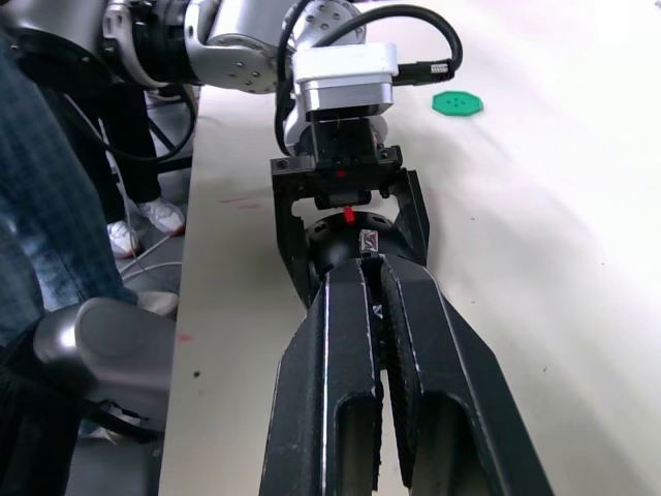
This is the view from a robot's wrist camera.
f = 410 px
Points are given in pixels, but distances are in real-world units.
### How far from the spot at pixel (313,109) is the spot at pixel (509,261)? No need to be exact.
6 inches

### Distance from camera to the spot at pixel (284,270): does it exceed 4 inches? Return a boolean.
true

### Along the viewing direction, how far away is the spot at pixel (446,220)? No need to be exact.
11 inches

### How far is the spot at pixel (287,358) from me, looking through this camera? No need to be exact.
3 inches

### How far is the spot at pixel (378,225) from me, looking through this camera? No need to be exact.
9 inches

